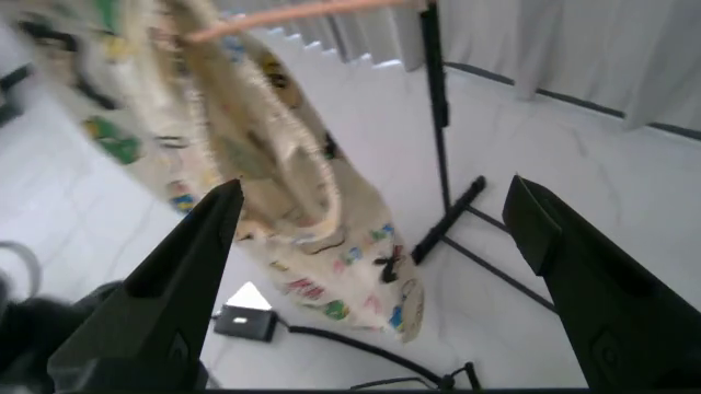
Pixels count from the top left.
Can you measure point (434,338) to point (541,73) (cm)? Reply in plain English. Close to 106 cm.
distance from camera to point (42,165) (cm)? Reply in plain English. Roughly 222 cm from the viewpoint.
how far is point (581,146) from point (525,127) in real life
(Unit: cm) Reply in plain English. My estimate is 20 cm.
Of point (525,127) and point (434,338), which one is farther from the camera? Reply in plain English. It would be point (525,127).
